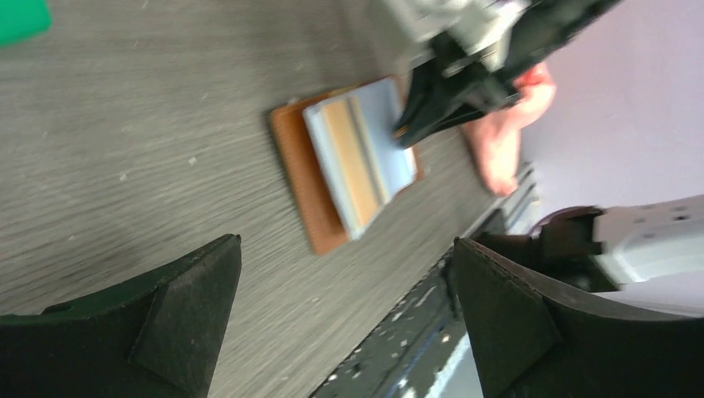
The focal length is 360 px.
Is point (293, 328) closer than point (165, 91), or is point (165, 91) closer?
point (165, 91)

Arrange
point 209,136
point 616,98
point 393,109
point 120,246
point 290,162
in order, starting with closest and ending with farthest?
point 120,246 → point 209,136 → point 290,162 → point 393,109 → point 616,98

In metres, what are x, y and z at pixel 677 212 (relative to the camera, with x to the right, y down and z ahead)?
(0.285, 0.010, 0.310)

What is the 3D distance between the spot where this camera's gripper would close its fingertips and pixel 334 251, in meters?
0.122

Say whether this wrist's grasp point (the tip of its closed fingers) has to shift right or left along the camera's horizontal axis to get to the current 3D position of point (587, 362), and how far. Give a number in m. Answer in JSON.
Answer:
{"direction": "right", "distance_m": 0.046}

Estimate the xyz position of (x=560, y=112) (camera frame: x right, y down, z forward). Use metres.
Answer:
(0.368, -0.157, 0.627)

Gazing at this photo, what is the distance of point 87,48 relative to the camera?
155 mm

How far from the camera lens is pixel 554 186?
67.9cm

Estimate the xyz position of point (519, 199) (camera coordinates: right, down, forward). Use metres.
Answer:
(0.290, -0.003, 0.619)

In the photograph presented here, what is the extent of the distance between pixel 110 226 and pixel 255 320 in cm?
9.6

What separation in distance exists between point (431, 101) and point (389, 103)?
6.7 cm

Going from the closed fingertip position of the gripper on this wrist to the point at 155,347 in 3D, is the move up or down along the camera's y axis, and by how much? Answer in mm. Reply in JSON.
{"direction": "down", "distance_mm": 17}

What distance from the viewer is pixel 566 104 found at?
2.025ft

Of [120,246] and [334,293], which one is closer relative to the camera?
[120,246]

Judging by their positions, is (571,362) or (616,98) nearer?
(571,362)

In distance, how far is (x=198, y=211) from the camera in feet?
0.627

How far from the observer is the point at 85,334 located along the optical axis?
2.47 inches

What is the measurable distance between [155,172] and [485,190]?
43.5cm

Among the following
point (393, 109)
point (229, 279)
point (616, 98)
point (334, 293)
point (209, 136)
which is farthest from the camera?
point (616, 98)

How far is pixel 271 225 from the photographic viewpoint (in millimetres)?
226

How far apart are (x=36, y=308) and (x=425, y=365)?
0.317 m

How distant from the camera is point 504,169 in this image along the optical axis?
49.8cm

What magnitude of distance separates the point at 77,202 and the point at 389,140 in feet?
0.734

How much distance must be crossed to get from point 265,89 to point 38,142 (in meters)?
0.120

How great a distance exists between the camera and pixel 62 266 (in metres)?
0.146

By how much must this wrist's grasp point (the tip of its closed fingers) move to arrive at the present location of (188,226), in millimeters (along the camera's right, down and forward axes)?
(-83, -5, 37)

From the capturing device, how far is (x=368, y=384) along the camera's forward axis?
29.2cm
